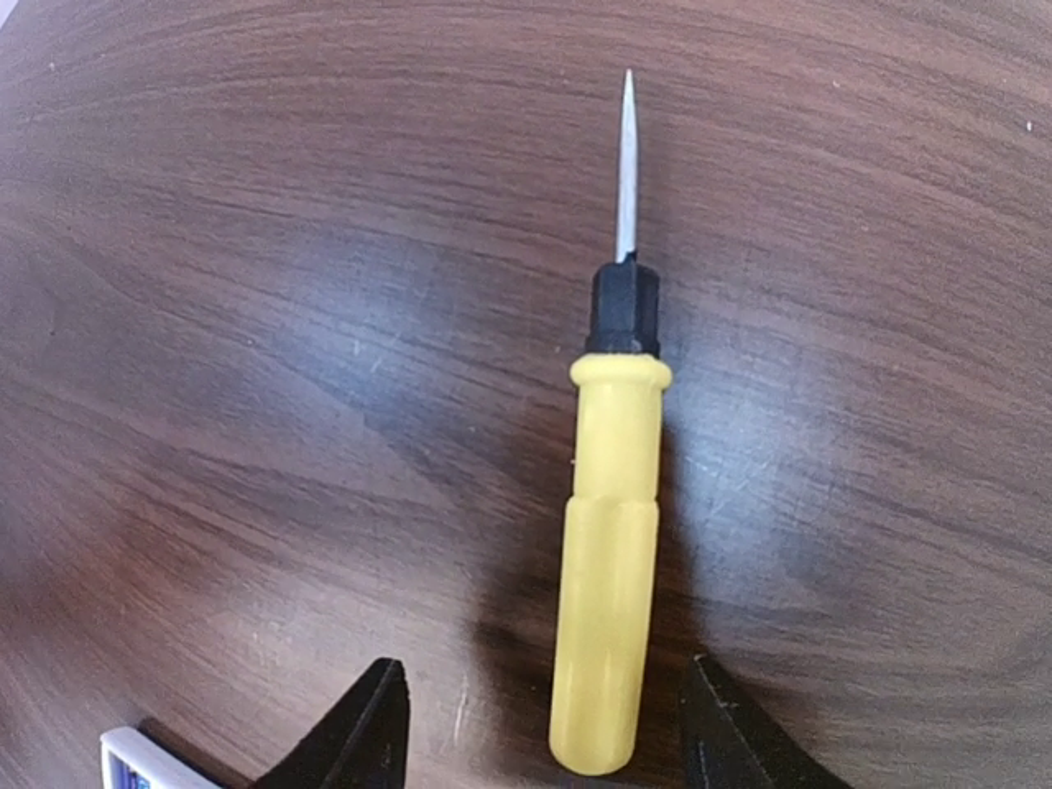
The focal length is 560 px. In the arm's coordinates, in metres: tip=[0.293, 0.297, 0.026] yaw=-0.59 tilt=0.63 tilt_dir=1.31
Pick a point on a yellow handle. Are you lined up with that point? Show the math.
Yellow handle: at (612, 510)
Spot straight below the gripper: (545, 686)
Error right in the picture ≈ 0.014 m
Error up in the picture ≈ 0.033 m
Picture right, in the arm's axes = (cos(yaw), sin(yaw)) = (cos(-0.59), sin(-0.59)) = (0.831, -0.556)
Picture up, in the arm's axes = (-sin(yaw), cos(yaw)) = (0.556, 0.831)
Move = error right · picture right + error up · picture up = 0.014 · (0.831, -0.556) + 0.033 · (0.556, 0.831) = (0.030, 0.020) m
New position = tip + move = (0.293, 0.297) + (0.030, 0.020) = (0.323, 0.317) m
Distance to move = √(0.030² + 0.020²) = 0.036 m
Lined up (within 0.02 m)? 0.036 ≥ 0.02, so no
